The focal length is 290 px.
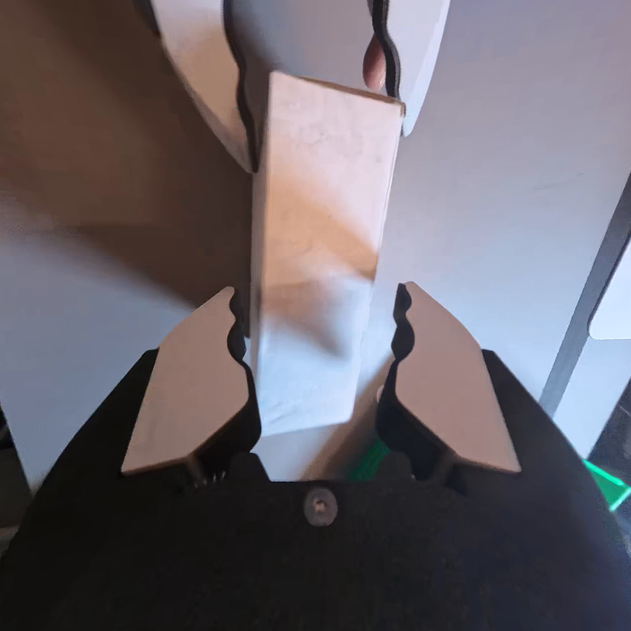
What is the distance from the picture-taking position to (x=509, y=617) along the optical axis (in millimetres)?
40

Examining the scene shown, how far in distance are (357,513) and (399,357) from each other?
4.6cm

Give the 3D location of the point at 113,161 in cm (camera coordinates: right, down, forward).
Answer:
(-12.3, -9.5, 17.5)

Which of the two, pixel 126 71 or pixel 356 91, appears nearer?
pixel 356 91

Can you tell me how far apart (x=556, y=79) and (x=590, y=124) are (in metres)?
0.06

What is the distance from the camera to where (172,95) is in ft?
0.56

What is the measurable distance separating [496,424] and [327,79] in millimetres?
223

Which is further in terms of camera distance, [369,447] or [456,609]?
[369,447]

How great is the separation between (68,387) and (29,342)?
4.1 cm

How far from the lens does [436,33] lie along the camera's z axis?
0.325 ft

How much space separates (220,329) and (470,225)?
0.837ft

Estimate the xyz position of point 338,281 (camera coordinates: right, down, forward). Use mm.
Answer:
(11, -16, 126)

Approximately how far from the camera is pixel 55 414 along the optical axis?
224mm

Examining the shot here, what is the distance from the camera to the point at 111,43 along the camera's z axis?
154 millimetres

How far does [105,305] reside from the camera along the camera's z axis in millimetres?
205

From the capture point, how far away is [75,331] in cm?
20.6

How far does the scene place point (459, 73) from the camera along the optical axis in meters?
0.21

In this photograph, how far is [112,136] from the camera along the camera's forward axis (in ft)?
0.56

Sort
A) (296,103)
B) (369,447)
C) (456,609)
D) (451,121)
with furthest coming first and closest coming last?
(369,447)
(451,121)
(296,103)
(456,609)

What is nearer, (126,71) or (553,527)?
(553,527)

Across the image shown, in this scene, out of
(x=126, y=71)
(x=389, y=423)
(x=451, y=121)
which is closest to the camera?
(x=389, y=423)

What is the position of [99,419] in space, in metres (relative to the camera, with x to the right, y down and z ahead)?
(-0.051, 0.024, 0.070)

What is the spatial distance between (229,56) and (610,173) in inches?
15.04
